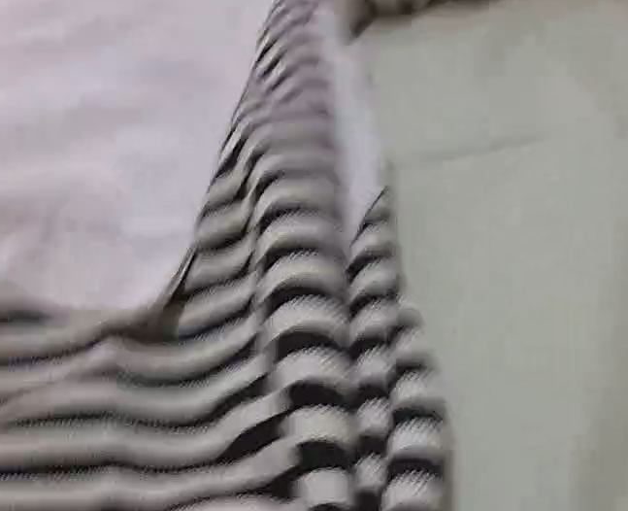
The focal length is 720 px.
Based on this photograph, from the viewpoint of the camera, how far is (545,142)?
0.29 metres

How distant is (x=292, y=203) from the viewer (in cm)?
23.3

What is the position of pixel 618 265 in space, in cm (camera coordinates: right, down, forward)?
(10.8, 0.1, 24.3)

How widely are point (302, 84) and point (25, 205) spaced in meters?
0.12

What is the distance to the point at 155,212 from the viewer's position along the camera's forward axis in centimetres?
26.9

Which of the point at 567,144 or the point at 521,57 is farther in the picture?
the point at 521,57

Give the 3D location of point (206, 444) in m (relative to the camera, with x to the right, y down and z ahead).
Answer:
(-0.032, 0.053, 0.203)

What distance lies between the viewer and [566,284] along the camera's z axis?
23.8cm

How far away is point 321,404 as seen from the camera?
193 mm

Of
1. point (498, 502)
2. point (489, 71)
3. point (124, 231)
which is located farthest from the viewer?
point (489, 71)

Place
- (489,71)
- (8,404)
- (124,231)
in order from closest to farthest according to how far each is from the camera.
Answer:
(8,404), (124,231), (489,71)

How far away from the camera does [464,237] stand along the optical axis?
0.25 meters

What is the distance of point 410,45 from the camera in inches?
13.17

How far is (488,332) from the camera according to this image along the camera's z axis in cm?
22.7

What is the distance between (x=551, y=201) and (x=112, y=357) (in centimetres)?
16.7

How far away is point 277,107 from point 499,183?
9.0 cm

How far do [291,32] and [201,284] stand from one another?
13.7cm

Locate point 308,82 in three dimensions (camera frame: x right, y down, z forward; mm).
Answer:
(-3, -71, 291)

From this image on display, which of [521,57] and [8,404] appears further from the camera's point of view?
[521,57]

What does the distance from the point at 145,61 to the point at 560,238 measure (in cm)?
20.7

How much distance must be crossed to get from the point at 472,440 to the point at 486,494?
0.02m

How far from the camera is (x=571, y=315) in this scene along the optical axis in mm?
230

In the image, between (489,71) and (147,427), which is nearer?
(147,427)
